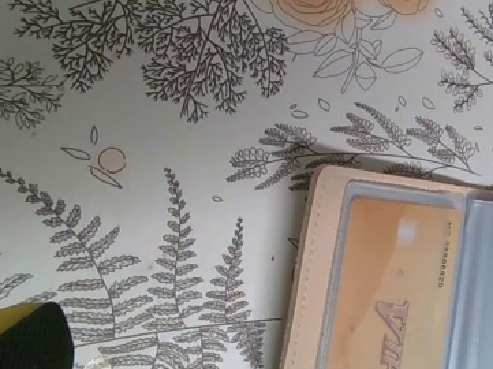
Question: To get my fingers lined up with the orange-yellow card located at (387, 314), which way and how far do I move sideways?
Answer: 2 cm right

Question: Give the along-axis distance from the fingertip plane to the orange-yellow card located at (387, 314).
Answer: 7 cm

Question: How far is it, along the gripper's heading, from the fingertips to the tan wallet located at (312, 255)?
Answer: 7 cm

